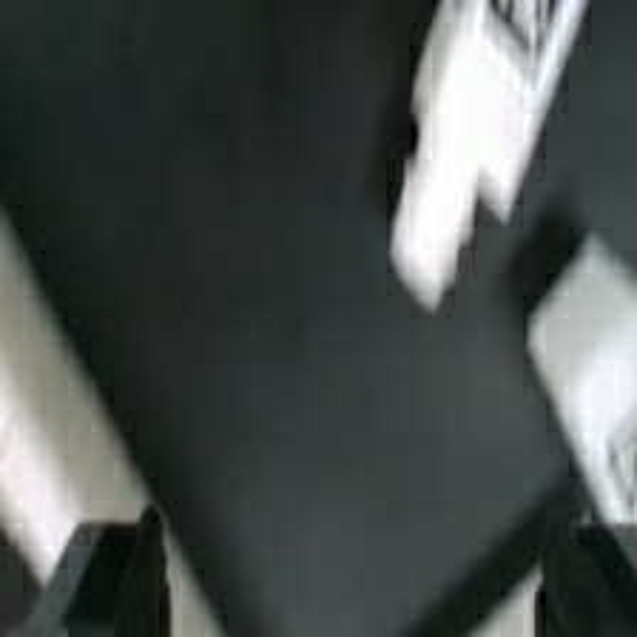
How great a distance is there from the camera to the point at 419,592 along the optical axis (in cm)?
16.0

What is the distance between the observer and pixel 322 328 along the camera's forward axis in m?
0.14

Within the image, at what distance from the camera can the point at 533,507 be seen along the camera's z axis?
153mm

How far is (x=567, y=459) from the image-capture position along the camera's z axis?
0.15 m

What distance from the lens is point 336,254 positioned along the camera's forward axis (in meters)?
0.14

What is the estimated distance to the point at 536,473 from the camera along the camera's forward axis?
15.1 cm
